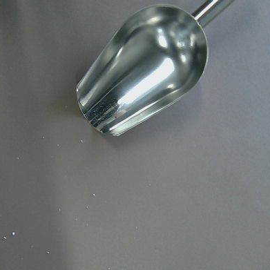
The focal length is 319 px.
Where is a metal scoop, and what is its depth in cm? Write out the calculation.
Position in the image: (144, 68)
Edges: (119, 29), (193, 87)
Apparent span = sqrt((193 - 119)^2 + (87 - 29)^2) = 94 px
Physical span: about 9.7 cm
Depth = focal length * physical span / apparent span = 319 * 9.7 / 94 = 32.9 cm
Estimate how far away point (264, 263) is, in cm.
37.0
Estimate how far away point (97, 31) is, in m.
0.36
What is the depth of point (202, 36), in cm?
31.7
